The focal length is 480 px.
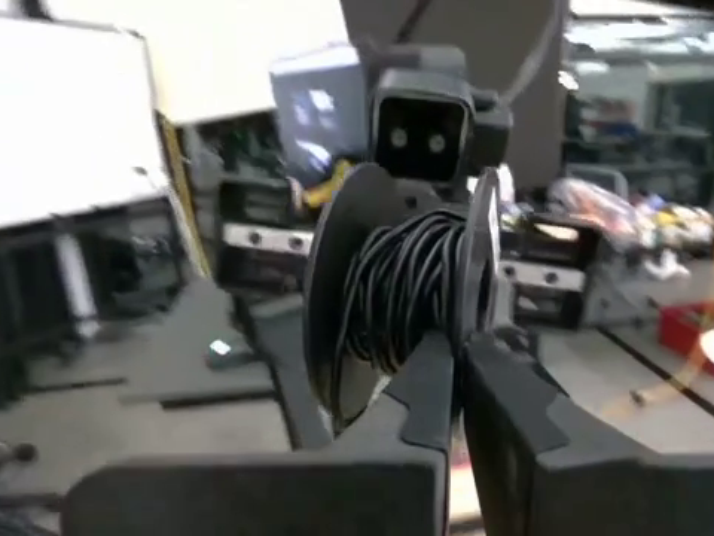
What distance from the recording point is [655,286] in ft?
10.604

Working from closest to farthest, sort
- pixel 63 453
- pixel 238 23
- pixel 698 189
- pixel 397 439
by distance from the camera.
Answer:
pixel 397 439 → pixel 63 453 → pixel 238 23 → pixel 698 189

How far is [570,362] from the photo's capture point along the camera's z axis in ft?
8.455

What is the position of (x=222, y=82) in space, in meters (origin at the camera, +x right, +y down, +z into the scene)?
(-0.794, -1.111, 2.990)

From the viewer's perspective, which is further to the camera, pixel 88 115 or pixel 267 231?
pixel 88 115

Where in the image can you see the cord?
[406, 291]

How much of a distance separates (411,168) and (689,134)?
431.4 cm

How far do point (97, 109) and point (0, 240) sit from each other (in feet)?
2.547

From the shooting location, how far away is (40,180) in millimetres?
2457

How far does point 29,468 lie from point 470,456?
2522mm

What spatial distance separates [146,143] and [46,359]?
129.3 centimetres

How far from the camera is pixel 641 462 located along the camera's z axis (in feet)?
0.111

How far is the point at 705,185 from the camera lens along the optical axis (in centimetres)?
348.6

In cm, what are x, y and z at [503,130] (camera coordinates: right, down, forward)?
(7.3, -6.9, 23.3)

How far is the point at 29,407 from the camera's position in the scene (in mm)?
2509

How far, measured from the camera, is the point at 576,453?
5.4 cm

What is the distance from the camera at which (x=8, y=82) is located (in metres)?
2.307

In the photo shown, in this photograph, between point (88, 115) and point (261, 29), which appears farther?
point (261, 29)
